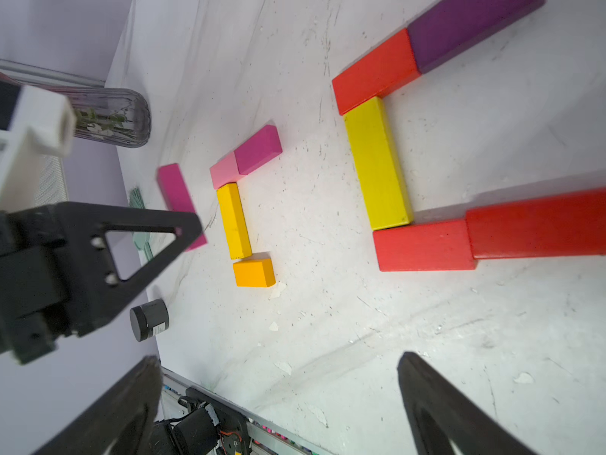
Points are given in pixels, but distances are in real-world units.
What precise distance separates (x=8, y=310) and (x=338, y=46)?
10.43 inches

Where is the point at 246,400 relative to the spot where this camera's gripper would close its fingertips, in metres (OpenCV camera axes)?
(-0.078, 0.195, 0.288)

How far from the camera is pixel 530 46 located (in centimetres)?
15.2

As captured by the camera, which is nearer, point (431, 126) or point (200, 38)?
point (431, 126)

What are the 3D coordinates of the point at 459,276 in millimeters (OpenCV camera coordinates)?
(106, 32, 189)

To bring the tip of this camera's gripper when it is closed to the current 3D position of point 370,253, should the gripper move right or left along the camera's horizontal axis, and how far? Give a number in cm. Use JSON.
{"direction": "right", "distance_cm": 6.6}

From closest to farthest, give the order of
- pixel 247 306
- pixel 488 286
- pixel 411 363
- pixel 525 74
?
pixel 411 363 → pixel 525 74 → pixel 488 286 → pixel 247 306

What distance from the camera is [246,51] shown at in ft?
0.93

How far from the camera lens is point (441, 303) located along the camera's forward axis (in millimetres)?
198

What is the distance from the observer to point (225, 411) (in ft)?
1.36

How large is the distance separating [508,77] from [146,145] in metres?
0.57

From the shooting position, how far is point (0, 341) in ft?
0.37

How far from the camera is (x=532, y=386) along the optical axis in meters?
0.17

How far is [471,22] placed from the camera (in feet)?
0.50

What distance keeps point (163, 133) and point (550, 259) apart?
51.8 cm

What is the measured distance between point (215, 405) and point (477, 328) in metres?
0.43

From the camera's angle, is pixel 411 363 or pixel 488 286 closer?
pixel 411 363

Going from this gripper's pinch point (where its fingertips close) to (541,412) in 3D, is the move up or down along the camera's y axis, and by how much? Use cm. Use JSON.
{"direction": "down", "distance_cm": 5.6}

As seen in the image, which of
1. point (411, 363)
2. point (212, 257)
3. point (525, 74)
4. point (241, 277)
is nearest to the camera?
point (411, 363)

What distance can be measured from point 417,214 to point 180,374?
58.7 cm

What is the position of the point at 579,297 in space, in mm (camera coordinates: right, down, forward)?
(149, 35, 156)

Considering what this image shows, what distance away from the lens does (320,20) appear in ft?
0.74

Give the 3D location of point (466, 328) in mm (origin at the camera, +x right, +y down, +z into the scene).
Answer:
(112, 65, 191)

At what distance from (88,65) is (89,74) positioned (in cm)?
3.3

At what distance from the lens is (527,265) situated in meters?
0.17

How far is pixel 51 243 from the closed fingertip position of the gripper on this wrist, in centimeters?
13.0

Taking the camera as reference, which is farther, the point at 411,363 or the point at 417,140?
the point at 417,140
